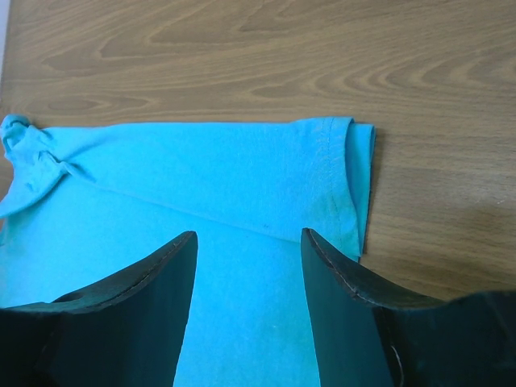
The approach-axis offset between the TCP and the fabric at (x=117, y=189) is 158 mm.
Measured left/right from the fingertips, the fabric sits 157 mm to the left.
